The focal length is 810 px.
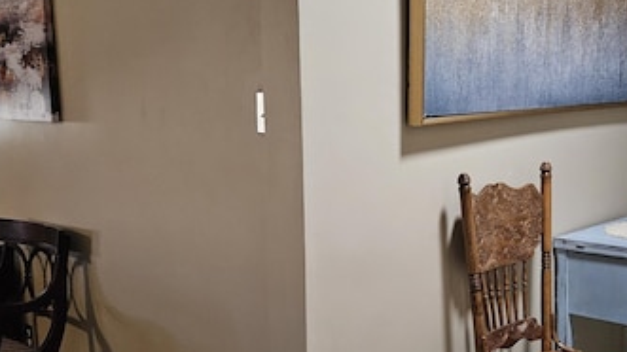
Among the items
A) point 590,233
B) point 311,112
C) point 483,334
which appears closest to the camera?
point 311,112

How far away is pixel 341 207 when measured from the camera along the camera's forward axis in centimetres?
205

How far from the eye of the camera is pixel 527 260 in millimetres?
2530

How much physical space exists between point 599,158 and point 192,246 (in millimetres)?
1573

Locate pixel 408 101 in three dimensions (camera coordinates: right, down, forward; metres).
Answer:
(0.26, -0.20, 2.19)

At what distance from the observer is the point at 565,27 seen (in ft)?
8.87

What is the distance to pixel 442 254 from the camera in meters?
2.37

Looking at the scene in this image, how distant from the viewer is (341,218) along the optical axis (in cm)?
206

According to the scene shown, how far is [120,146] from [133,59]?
291mm

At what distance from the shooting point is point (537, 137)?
270 cm

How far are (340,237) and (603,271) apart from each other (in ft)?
3.55

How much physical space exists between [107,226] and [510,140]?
4.51 feet

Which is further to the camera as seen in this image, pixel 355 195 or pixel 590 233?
pixel 590 233

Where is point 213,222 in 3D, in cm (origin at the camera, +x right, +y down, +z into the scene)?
(-29, 13, 240)

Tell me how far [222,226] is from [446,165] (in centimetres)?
67

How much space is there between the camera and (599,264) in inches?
104

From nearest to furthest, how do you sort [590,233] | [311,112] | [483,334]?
[311,112] → [483,334] → [590,233]

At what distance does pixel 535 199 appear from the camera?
101 inches

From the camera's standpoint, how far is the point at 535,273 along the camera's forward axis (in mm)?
2758

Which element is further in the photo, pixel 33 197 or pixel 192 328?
pixel 33 197

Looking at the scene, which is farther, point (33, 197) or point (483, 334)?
point (33, 197)

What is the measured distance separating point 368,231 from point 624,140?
1.52 metres

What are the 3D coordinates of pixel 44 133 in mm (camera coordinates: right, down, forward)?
(-964, -152, 3084)
